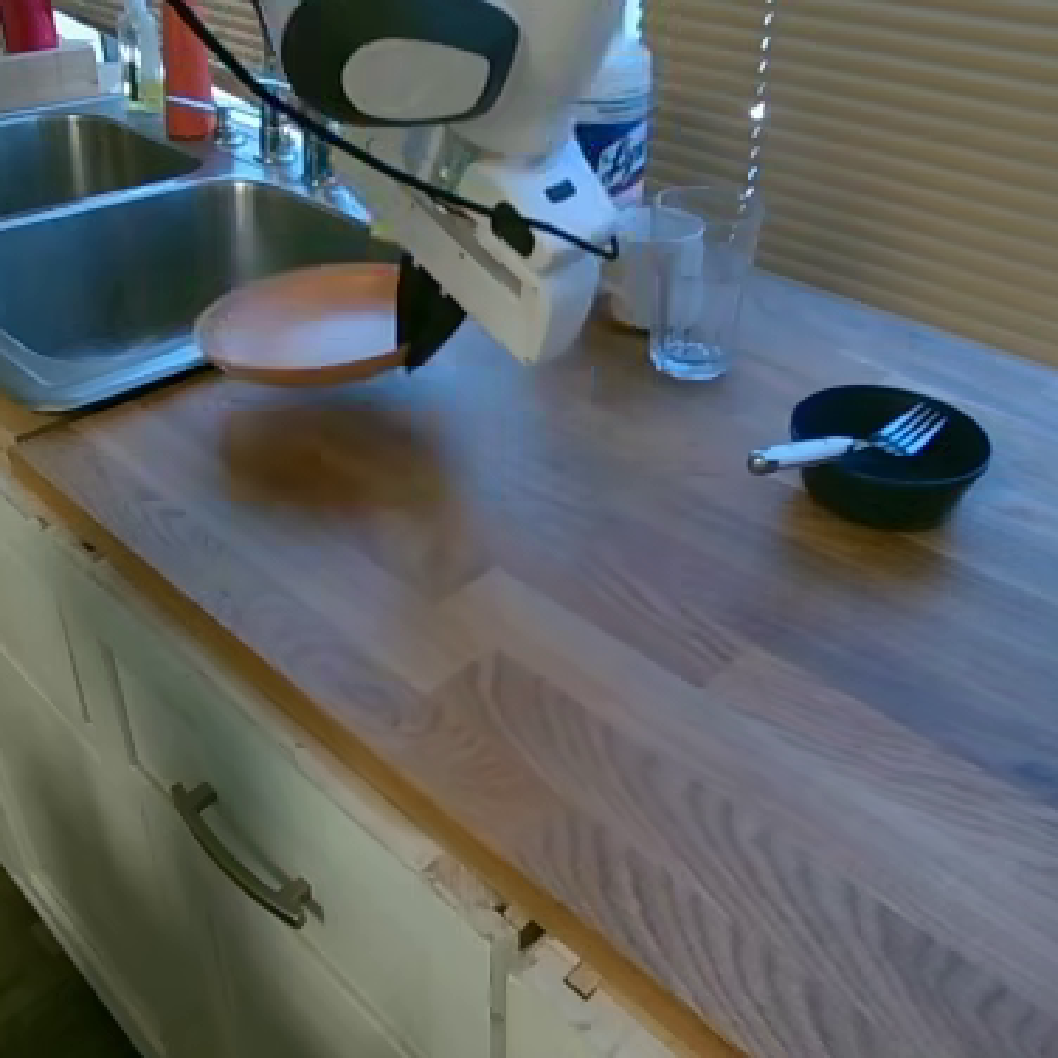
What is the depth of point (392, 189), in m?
0.669
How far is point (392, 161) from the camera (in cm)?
66.2
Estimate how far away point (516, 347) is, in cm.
64.7
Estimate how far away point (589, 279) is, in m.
0.618
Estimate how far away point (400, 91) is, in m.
0.501
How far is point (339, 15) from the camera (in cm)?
47.3
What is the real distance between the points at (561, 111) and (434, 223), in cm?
12.5
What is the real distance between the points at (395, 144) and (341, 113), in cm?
14.7
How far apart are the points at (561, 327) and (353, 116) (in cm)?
17.1
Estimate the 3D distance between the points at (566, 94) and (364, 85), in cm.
10.7
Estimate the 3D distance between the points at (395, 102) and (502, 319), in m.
0.169
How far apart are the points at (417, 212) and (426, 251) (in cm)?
2.4
